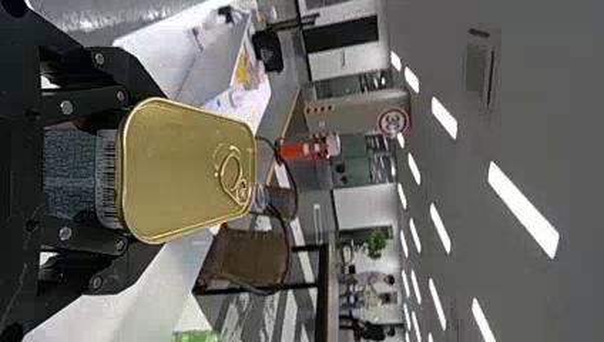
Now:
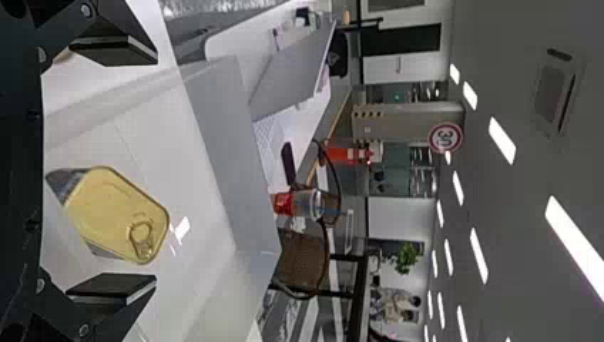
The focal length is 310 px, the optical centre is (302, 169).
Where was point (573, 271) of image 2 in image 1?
[517, 227]
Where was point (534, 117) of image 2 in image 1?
[468, 92]
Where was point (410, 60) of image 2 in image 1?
[353, 53]
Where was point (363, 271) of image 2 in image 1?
[326, 256]
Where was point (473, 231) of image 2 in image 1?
[433, 207]
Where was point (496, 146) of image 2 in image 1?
[440, 123]
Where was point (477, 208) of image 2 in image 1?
[433, 185]
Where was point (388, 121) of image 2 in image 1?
[339, 114]
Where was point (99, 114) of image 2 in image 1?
out of view
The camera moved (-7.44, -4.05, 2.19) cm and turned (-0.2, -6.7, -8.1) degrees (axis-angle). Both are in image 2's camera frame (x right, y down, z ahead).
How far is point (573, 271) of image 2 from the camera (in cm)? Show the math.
In image 1: (517, 227)
Lens distortion: small
Without the rotation = (517, 227) rotated by (0.2, 6.7, 8.1) degrees = (564, 266)
Parallax in x = 564 - 573 = -9 px, too small to triangulate
Depth by eye ~ 303.3 cm
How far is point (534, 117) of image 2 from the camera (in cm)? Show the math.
In image 1: (468, 92)
Lens distortion: small
Without the rotation = (468, 92) rotated by (0.2, 6.7, 8.1) degrees = (528, 114)
Parallax in x = 528 - 534 = -6 px, too small to triangulate
Depth by eye ~ 358.8 cm
